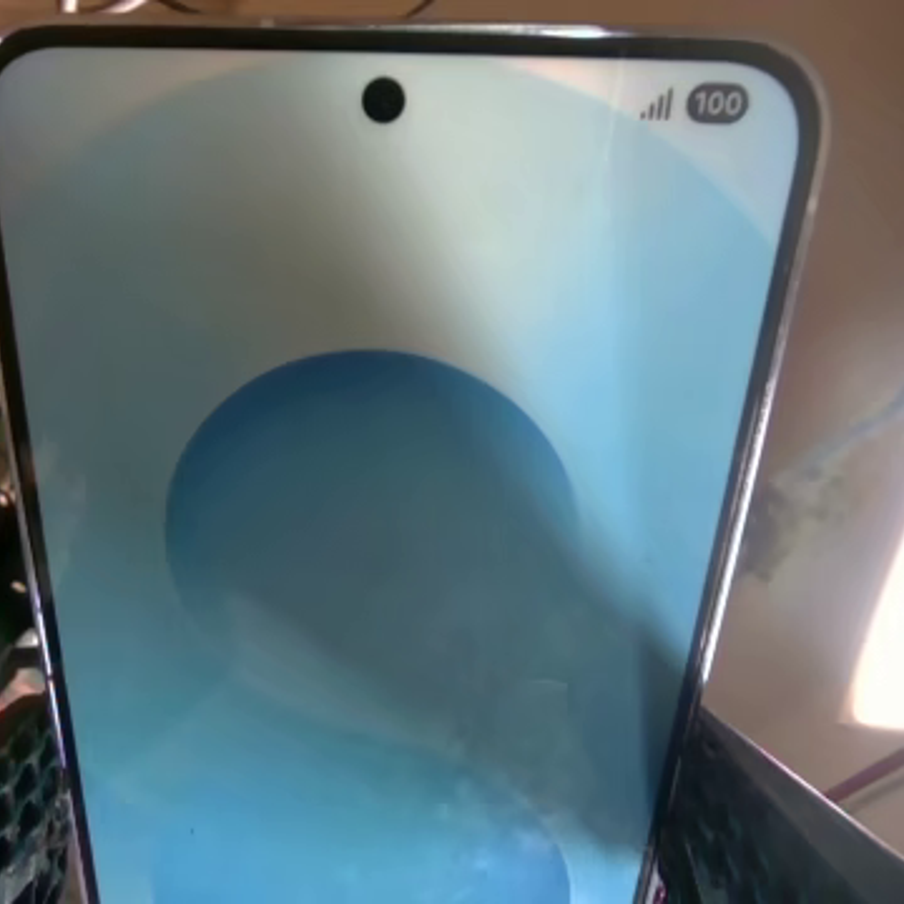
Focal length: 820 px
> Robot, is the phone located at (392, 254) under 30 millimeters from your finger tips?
no
